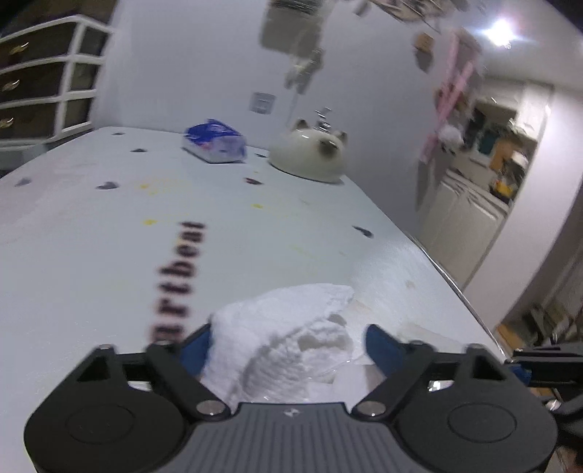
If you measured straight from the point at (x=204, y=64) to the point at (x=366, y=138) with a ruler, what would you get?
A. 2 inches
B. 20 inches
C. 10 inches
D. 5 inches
B. 20 inches
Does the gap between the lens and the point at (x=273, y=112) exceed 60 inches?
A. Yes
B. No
B. No
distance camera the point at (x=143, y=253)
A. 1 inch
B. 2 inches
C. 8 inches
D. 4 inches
C. 8 inches
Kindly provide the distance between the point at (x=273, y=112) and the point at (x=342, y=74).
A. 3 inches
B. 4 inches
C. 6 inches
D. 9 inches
D. 9 inches
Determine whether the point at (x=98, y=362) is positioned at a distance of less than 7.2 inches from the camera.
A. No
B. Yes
B. Yes
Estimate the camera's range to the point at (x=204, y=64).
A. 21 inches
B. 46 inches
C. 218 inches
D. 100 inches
A. 21 inches
